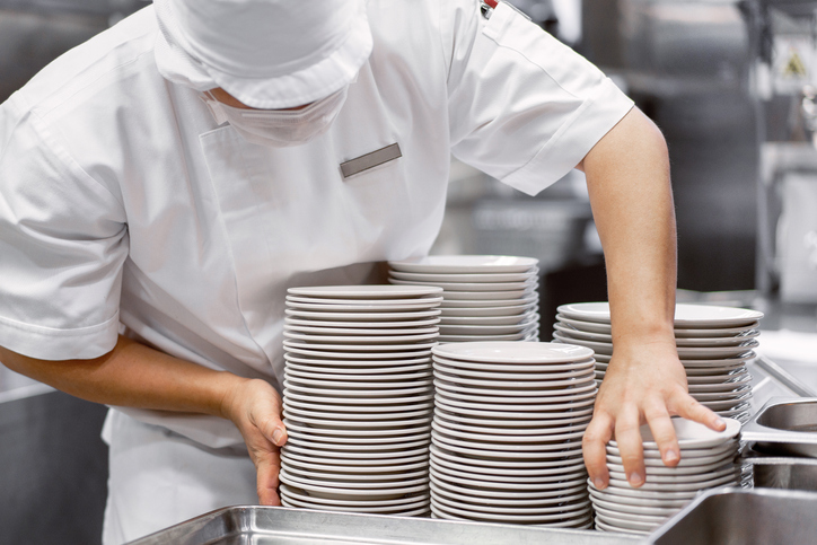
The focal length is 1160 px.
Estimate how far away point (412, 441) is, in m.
1.179
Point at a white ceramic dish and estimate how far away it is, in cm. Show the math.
Location: (681, 314)
Edge pixels: (556, 309), (762, 316)
Size in the image = sqrt((762 - 556)^2 + (316 - 309)^2) = 206 px
Real size ≈ 22.3 cm
Depth = focal length * real size / size in the image = 1160 * 22.3 / 206 = 125.6 cm
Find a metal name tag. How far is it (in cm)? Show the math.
Location: (370, 160)
Edge pixels: (341, 172), (398, 149)
Size in the image = sqrt((398 - 341)^2 + (172 - 149)^2) = 61 px
Real size ≈ 7.1 cm
Depth = focal length * real size / size in the image = 1160 * 7.1 / 61 = 135.0 cm
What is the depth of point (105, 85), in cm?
123.5
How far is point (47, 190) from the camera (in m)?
1.219
